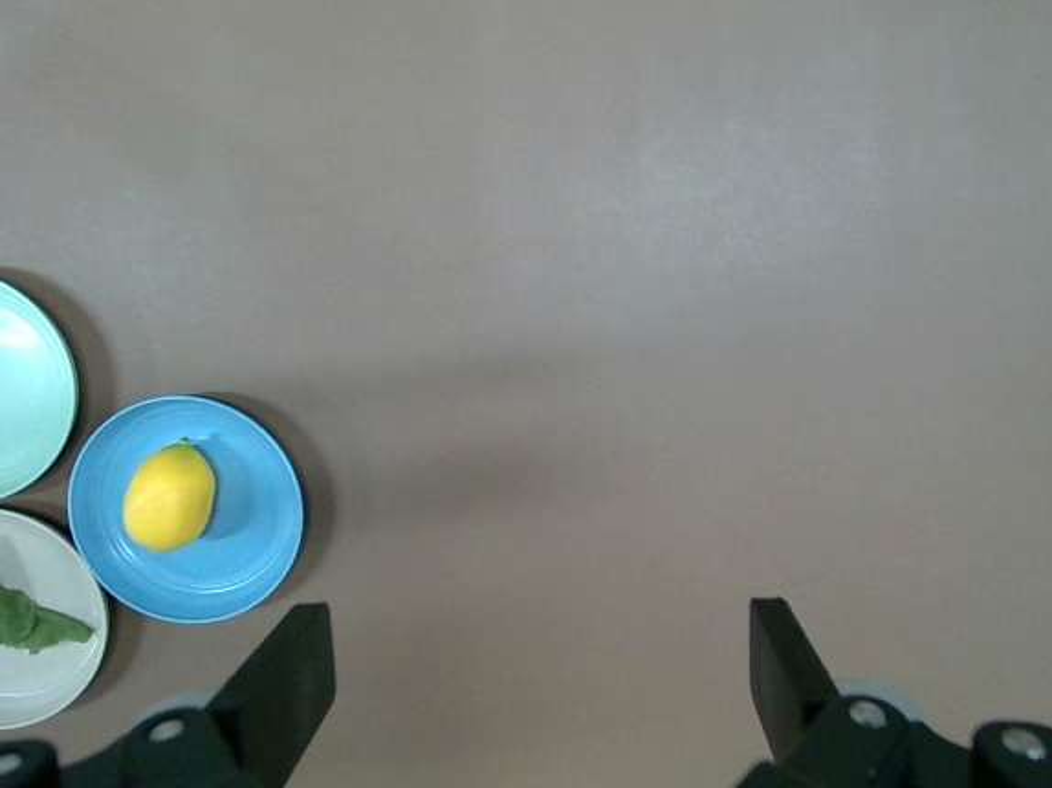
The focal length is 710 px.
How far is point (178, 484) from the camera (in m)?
0.559
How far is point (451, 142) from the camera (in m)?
0.584
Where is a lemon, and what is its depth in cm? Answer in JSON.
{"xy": [173, 486], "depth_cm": 55.7}
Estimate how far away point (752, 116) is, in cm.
58.1
